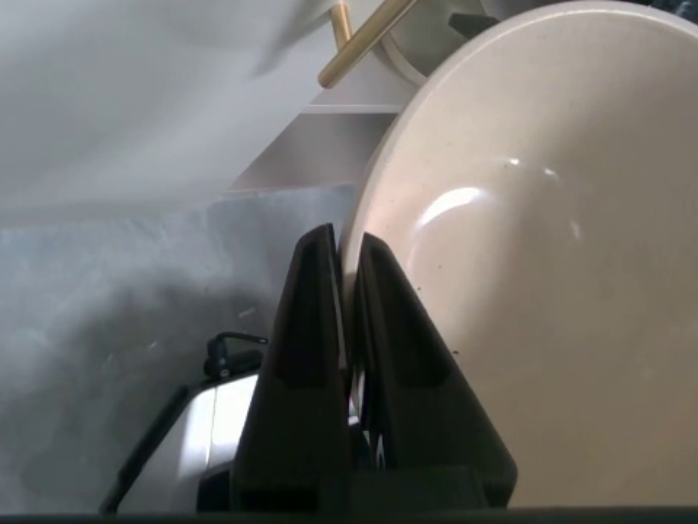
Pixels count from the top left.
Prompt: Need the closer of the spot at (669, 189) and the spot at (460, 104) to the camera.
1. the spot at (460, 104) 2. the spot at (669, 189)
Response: 1

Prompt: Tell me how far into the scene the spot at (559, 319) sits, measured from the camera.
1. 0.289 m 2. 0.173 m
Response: 2

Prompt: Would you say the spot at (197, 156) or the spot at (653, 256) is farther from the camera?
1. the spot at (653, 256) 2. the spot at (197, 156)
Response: 2

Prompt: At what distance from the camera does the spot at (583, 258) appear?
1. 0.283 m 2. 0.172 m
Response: 2

